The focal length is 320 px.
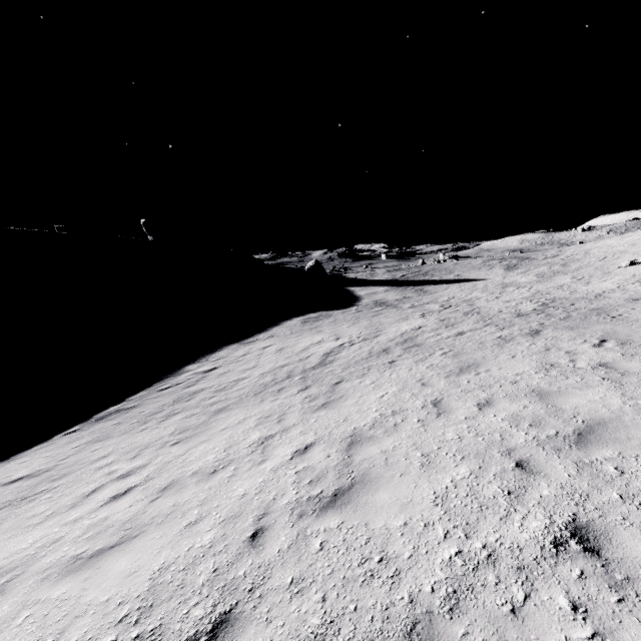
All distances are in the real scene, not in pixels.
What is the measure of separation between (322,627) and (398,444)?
11.3 feet

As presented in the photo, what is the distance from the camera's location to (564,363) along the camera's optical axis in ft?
27.3

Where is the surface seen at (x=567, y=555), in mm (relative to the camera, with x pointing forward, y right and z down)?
(3387, 2609, 2482)

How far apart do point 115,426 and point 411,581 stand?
1199cm

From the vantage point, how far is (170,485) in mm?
7012

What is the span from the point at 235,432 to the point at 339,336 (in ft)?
34.4

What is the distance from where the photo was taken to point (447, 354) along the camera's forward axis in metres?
11.3

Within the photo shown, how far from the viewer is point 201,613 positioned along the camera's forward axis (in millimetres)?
3828

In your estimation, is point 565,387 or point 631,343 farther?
point 631,343

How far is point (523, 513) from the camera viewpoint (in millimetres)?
4031

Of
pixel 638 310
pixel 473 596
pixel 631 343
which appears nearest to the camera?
pixel 473 596

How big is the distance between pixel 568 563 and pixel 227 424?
27.5 feet

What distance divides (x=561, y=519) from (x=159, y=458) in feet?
28.4

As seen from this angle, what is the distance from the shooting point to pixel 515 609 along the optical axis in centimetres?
303

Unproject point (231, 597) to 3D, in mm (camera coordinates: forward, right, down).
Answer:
(3943, -1091, 3407)

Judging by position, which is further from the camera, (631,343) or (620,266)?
(620,266)

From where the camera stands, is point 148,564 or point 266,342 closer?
point 148,564

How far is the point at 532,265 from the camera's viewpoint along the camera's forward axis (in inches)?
1464

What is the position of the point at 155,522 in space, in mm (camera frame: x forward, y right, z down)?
(5820, -2992, 3665)

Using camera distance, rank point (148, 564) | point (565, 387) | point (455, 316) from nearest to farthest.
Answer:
point (148, 564)
point (565, 387)
point (455, 316)

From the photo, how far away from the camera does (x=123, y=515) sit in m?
6.30

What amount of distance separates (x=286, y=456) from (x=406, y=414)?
9.47 feet

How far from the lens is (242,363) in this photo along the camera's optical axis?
16891 millimetres
